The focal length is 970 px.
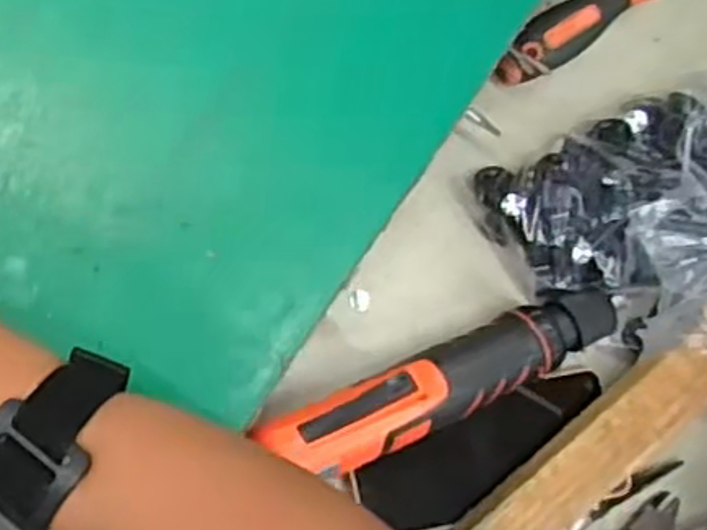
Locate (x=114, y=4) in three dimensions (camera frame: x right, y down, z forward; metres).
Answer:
(-0.118, -0.129, 0.465)

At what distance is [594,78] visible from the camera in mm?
616

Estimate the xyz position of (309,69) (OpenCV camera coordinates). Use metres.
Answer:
(-0.023, -0.096, 0.482)

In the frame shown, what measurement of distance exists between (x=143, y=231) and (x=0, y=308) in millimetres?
78

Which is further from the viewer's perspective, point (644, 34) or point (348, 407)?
point (644, 34)

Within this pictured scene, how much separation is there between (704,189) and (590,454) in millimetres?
163

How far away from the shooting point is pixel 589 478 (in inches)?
22.57

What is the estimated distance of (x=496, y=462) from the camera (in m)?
0.586

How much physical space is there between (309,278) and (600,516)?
255 millimetres

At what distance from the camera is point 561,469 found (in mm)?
569

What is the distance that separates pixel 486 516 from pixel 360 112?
0.235 meters

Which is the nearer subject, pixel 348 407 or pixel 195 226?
pixel 195 226

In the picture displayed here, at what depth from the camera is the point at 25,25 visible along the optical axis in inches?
17.83

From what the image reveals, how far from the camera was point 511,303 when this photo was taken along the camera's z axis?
59.2 cm

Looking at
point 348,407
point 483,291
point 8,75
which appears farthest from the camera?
point 483,291

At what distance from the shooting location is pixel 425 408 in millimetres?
536

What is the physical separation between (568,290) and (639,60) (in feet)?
0.477

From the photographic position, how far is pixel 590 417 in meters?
0.573

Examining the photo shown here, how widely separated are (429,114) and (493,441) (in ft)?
0.682

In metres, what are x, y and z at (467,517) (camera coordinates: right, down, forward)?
(0.060, 0.140, 0.563)

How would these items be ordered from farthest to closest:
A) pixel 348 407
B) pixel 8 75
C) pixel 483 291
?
1. pixel 483 291
2. pixel 348 407
3. pixel 8 75

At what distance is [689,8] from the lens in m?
0.636

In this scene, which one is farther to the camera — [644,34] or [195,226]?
[644,34]
